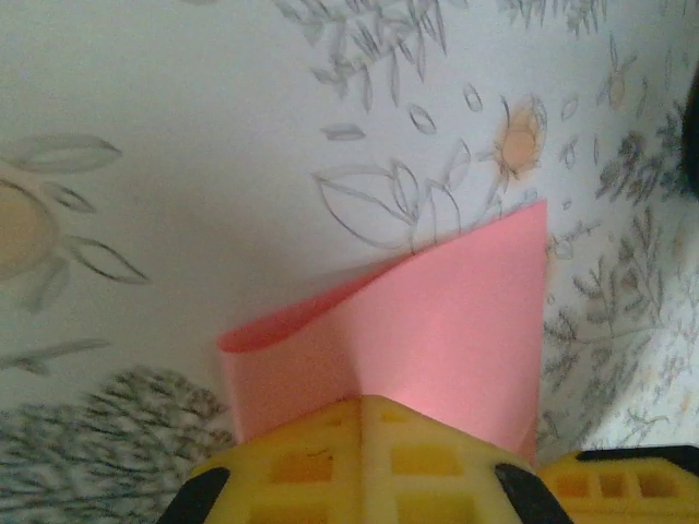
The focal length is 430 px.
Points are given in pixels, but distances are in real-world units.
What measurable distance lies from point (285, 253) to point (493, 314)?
0.219 ft

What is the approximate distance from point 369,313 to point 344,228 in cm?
2.0

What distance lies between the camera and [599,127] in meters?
0.125

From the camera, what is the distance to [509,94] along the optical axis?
0.323ft

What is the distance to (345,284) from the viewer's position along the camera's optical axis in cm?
8.4

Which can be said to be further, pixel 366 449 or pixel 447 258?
pixel 447 258

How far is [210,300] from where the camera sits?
2.70 inches

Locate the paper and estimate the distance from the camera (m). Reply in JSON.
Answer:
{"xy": [459, 317], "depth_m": 0.107}

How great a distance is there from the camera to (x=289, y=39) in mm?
66

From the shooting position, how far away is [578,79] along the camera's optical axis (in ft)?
0.371

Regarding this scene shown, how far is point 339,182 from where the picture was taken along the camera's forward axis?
0.254 ft

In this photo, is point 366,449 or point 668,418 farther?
point 668,418

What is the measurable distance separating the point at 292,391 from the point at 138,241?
4.0 centimetres

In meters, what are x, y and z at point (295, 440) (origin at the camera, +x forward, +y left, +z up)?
(0.072, 0.010, -0.030)

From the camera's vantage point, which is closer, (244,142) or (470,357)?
(244,142)

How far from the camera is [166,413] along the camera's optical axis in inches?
2.71

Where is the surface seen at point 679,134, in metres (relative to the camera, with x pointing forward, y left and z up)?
(0.161, -0.125, 0.049)

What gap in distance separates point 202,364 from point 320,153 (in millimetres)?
41
